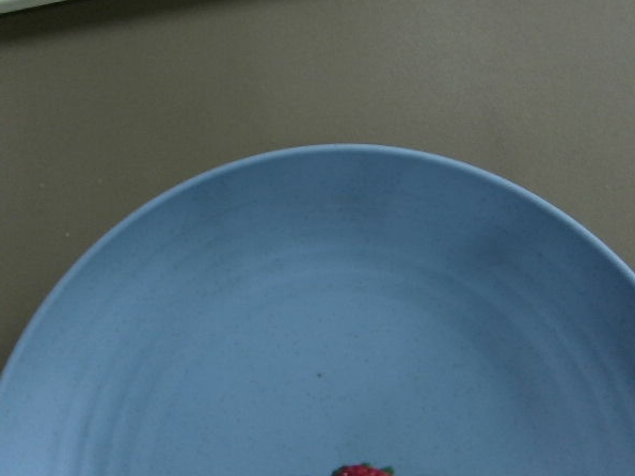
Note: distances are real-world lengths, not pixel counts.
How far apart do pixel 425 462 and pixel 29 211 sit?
17.6 centimetres

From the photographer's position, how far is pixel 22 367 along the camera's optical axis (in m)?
0.155

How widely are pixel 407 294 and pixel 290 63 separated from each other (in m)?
0.103

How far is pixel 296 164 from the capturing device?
0.161 meters

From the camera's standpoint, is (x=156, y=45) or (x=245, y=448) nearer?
(x=245, y=448)

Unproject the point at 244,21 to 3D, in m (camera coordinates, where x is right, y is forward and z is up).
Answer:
(-0.030, 0.204, 0.090)

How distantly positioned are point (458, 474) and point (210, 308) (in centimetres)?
10.1

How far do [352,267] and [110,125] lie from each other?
0.114 metres

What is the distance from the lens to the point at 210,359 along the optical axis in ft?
0.577

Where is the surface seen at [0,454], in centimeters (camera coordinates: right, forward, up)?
(-9.7, 15.1, -6.6)

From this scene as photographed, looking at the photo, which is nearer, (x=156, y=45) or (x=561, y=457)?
(x=561, y=457)

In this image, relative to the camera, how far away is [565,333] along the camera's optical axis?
0.530 feet

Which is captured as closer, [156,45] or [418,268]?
[418,268]

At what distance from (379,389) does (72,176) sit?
14.5 cm

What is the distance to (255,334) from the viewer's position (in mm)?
176

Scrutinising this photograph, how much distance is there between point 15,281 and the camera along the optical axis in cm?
19.2

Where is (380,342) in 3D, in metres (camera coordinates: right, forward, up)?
(0.022, 0.173, -0.037)

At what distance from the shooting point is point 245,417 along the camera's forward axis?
17.2cm

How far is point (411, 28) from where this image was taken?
0.650ft

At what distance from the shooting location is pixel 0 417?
0.498 ft
